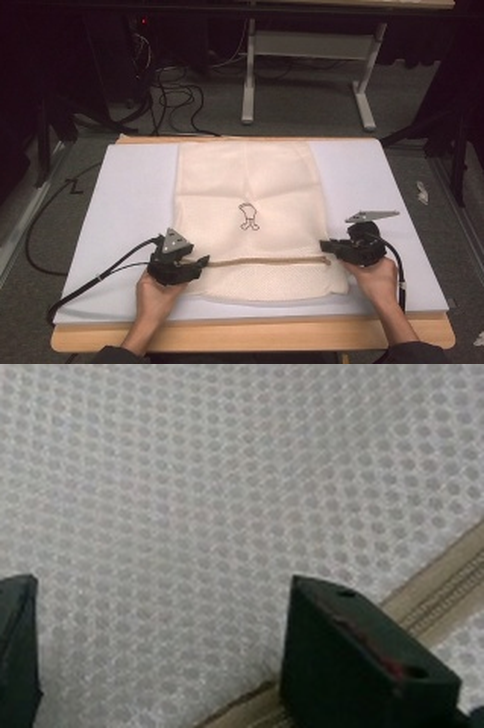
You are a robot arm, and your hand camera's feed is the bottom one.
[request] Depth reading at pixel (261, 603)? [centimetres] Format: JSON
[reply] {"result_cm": 12.6}
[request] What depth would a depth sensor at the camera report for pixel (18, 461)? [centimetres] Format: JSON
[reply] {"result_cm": 14.9}
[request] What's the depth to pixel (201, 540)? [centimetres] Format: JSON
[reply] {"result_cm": 14.2}
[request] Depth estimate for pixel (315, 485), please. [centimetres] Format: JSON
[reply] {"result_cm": 15.7}
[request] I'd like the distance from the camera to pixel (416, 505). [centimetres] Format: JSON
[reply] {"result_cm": 14.8}
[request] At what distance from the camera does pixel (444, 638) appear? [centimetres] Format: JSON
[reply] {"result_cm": 12.4}
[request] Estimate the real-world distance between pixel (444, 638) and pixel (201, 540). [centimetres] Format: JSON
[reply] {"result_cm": 5.4}
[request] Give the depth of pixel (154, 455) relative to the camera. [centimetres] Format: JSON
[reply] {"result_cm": 16.2}
